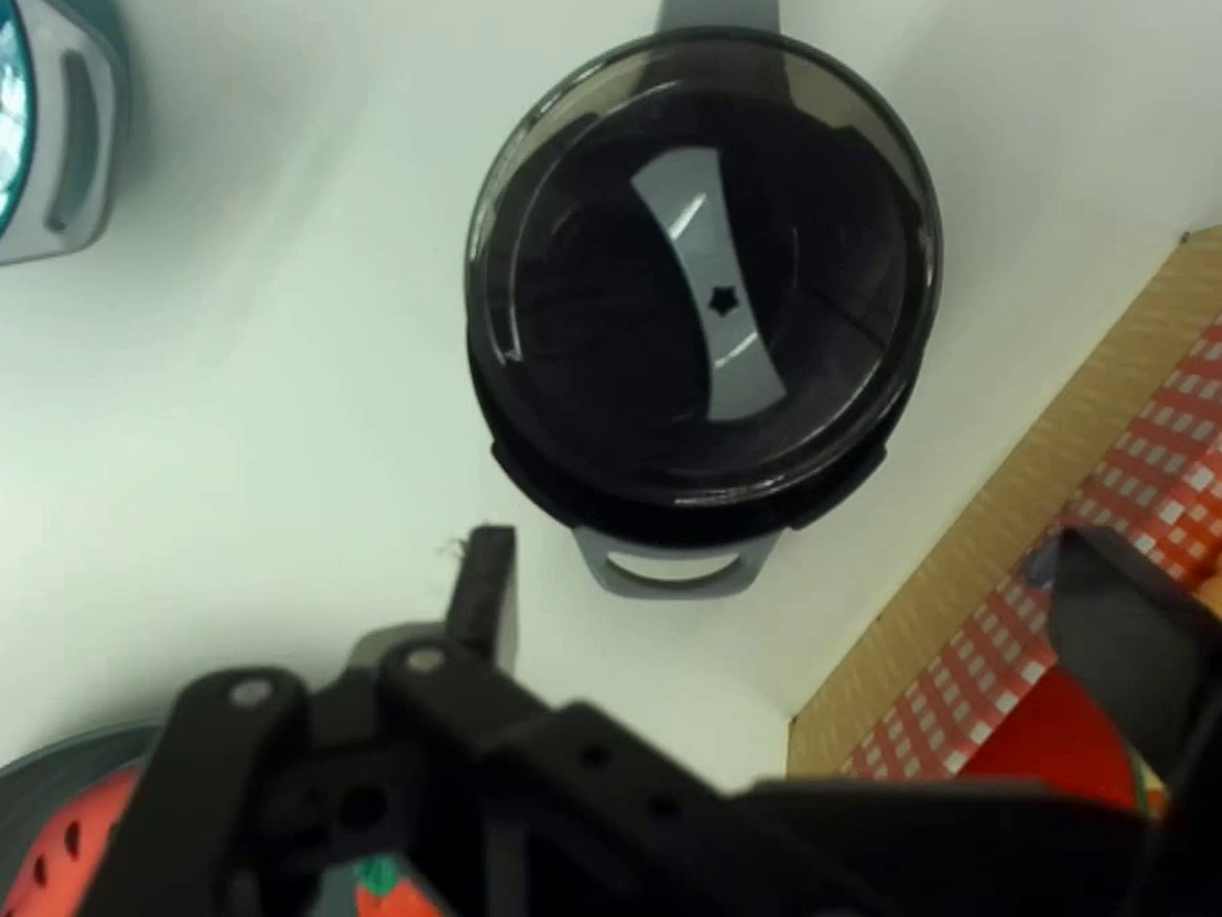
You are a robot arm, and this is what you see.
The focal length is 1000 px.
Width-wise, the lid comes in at twelve centimetres.
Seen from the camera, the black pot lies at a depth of twenty-six centimetres.
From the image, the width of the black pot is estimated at twelve centimetres.
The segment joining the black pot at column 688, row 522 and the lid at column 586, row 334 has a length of six centimetres.
